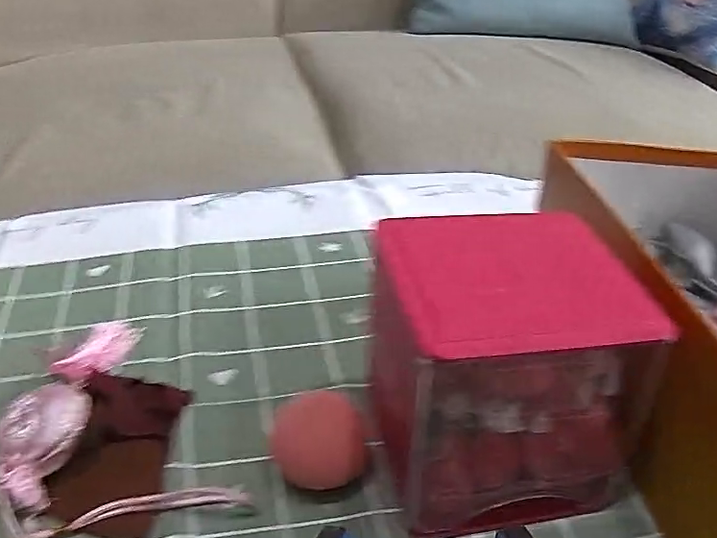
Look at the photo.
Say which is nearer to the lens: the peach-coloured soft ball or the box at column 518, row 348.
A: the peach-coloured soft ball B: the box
B
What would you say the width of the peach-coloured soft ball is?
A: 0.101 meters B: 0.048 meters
B
